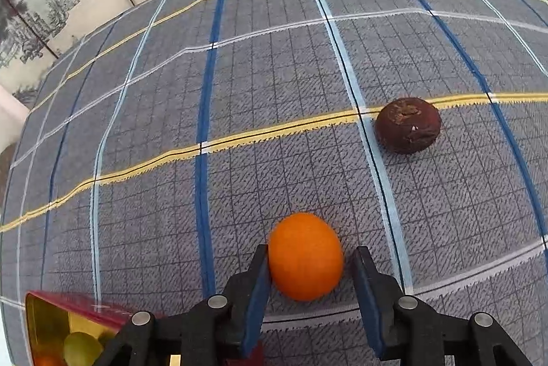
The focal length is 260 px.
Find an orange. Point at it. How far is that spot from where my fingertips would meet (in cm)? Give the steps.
Where the fingertips would meet: at (310, 252), depth ~ 13.1 cm
Orange: at (305, 256), depth ~ 9.9 cm
Forward = object depth - fingertip depth = 9.9 - 13.1 = -3.2 cm
Right of the fingertips ~ -0.2 cm
Down from the fingertips ~ -0.7 cm
Total distance = sqrt(forward**2 + right**2 + down**2) = sqrt((-3.2)**2 + (-0.2)**2 + (-0.7)**2) = 3.3 cm
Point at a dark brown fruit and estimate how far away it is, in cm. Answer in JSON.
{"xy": [408, 125], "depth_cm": 12.4}
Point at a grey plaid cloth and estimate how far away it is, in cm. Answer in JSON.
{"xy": [268, 67], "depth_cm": 17.8}
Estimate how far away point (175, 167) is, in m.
0.156
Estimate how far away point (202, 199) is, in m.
0.146
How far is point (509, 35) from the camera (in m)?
0.178
